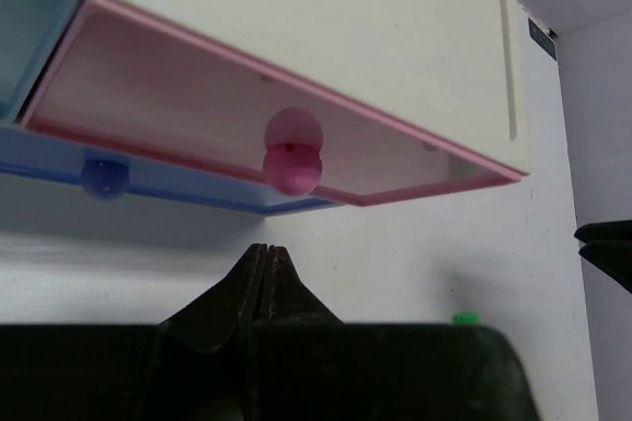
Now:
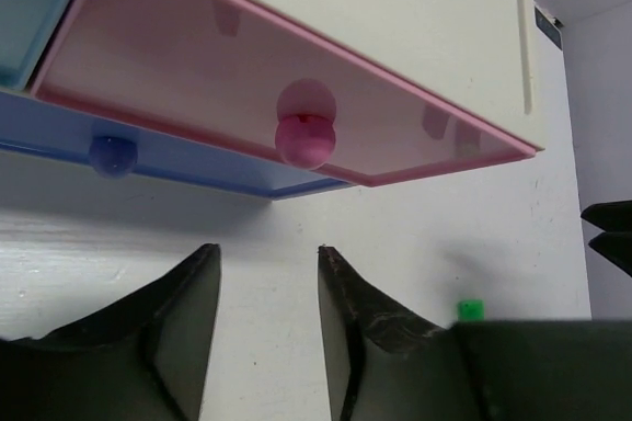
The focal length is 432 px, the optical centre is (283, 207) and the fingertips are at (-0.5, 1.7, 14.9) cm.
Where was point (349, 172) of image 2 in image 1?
[340, 193]
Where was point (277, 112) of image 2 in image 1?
[265, 140]
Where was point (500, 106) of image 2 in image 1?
[483, 134]
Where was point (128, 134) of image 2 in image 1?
[120, 159]
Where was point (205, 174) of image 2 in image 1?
[198, 193]
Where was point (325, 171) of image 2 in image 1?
[316, 193]
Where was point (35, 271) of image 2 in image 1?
[28, 292]
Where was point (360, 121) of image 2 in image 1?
[348, 148]
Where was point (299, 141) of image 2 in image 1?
[285, 170]
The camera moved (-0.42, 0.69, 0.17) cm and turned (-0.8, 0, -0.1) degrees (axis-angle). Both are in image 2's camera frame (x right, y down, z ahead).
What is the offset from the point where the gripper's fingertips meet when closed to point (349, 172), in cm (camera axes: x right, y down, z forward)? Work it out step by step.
In image 1: (340, 193)
Lens distortion: small
With the camera's turn undone = (340, 193) rotated by (0.8, 0, 0.1) degrees = (340, 187)
Parallax in y = 187 − 172 = 15 px
Pixels from centre = 187 − 207 = -20 px
Depth = (focal length × move down − pixels from centre × move ahead) ÷ parallax = (432 × 0.69 − (-20) × 0.17) ÷ 15 = (298.08 − (-3.4)) ÷ 15 = 301.48 ÷ 15 = 20.1 cm
Right of the camera = (x − centre x) × depth ÷ focal length = (349 − 283) × 20.1 ÷ 432 = 3.1 cm
Down from the camera = (y − centre y) × depth ÷ focal length = (172 − 207) × 20.1 ÷ 432 = -1.6 cm
Offset = (right, down, depth) − fingertips = (3.1, -1.6, 20.1) − (-0.5, 1.7, 14.9) = (3.6, -3.3, 5.2) cm
Between the fingers? no
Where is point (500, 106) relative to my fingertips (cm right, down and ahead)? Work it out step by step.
In image 1: (483, 134)
Lens distortion: small
With the camera's turn undone = (483, 134) rotated by (0.8, 0, 0.1) degrees = (484, 128)
Parallax in y = 128 − 106 = 22 px
Pixels from centre = 128 − 207 = -79 px
Depth = (focal length × move down − pixels from centre × move ahead) ÷ parallax = (432 × 0.69 − (-79) × 0.17) ÷ 22 = (298.08 − (-13.43)) ÷ 22 = 311.51 ÷ 22 = 14.2 cm
Right of the camera = (x − centre x) × depth ÷ focal length = (500 − 283) × 14.2 ÷ 432 = 7.1 cm
Down from the camera = (y − centre y) × depth ÷ focal length = (106 − 207) × 14.2 ÷ 432 = -3.3 cm
Offset = (right, down, depth) − fingertips = (7.1, -3.3, 14.2) − (-0.5, 1.7, 14.9) = (7.6, -5.0, -0.7) cm
Between the fingers? no
